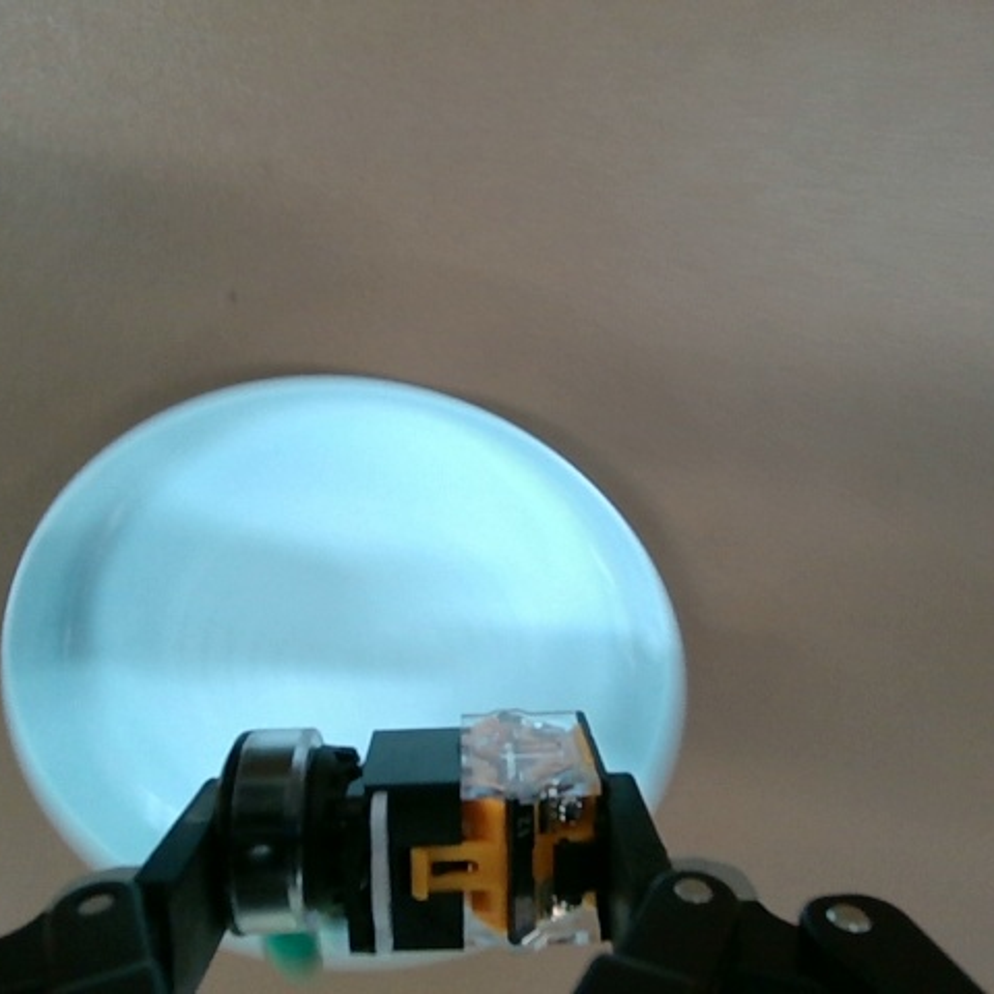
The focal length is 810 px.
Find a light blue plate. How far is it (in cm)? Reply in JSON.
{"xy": [344, 558], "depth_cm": 22.2}
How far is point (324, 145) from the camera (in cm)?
18.6
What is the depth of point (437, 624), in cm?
22.9
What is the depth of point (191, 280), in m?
0.196
